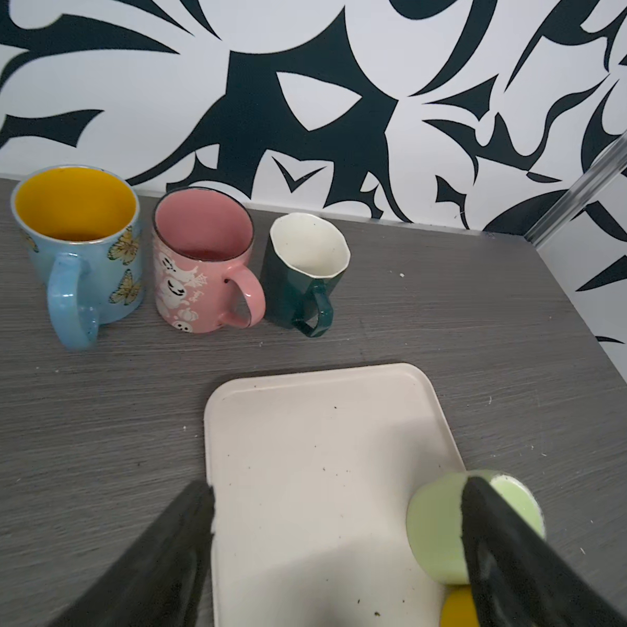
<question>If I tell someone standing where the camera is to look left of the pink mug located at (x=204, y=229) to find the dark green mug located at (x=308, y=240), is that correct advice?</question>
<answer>No</answer>
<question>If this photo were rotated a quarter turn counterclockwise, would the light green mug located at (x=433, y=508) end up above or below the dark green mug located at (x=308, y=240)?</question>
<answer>Above</answer>
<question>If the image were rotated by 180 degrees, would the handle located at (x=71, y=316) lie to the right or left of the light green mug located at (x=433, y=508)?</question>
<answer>Right</answer>
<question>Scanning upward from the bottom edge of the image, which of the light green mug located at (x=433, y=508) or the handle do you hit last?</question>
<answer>The handle</answer>
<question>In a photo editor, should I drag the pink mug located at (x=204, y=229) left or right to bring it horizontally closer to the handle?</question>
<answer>Left</answer>
